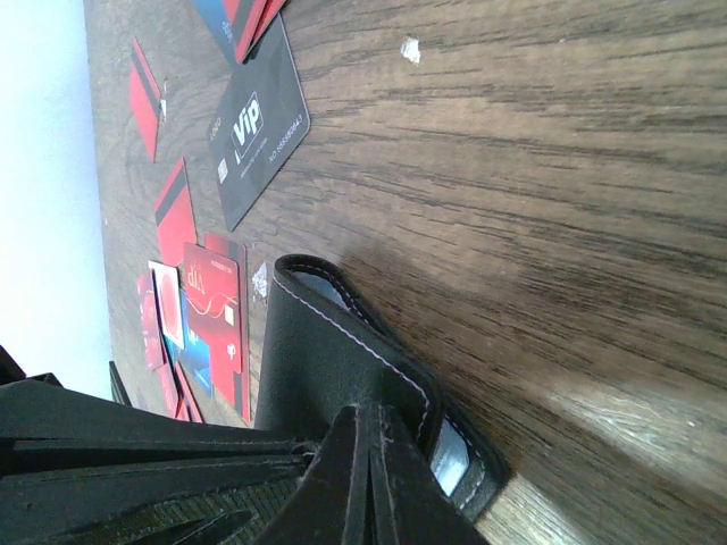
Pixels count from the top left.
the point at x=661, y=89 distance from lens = 6 centimeters
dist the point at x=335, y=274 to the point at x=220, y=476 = 6 centimeters
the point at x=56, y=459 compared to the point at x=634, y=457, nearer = the point at x=634, y=457
